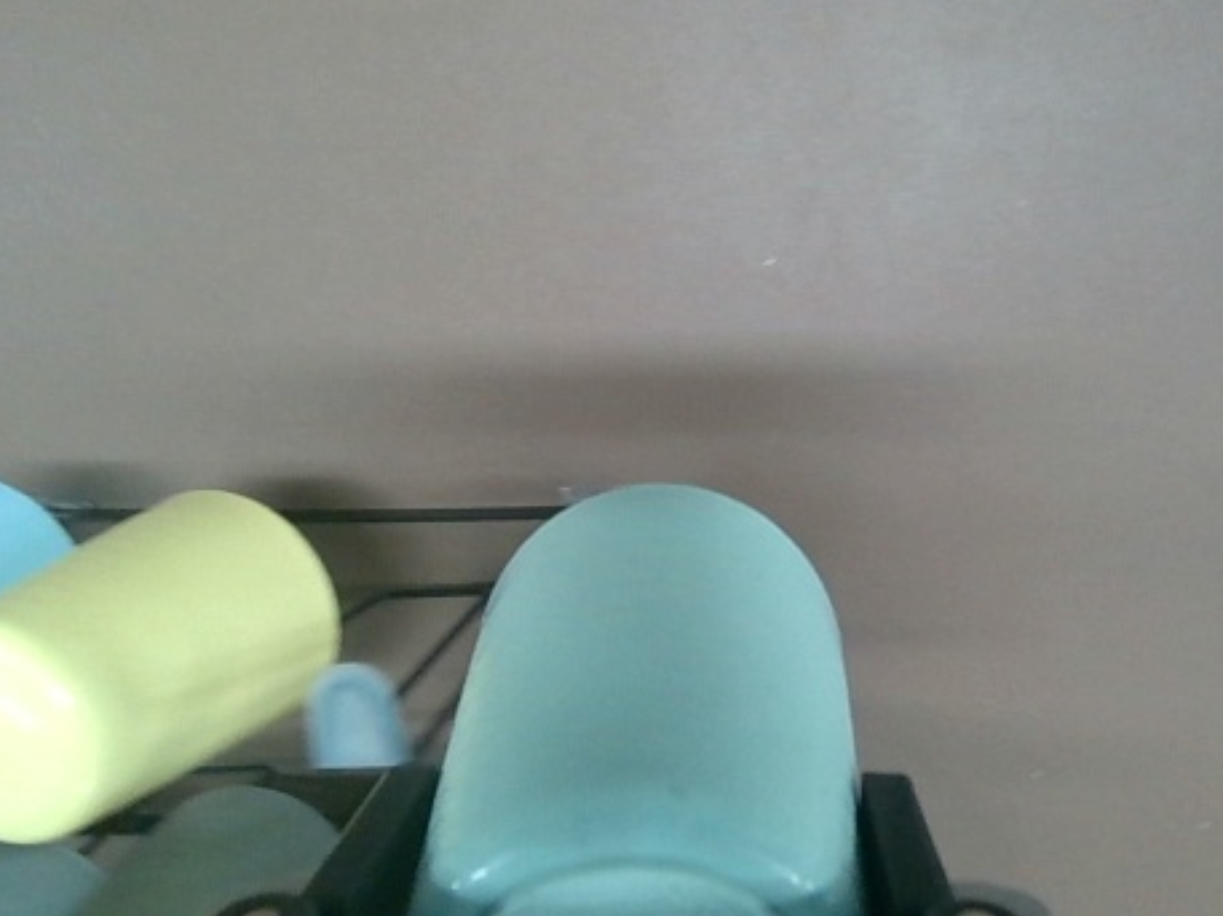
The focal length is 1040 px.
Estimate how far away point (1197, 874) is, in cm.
40.1
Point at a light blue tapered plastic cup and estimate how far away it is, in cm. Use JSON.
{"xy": [638, 906], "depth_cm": 12.1}
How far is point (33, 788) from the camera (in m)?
0.23
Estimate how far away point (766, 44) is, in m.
0.35
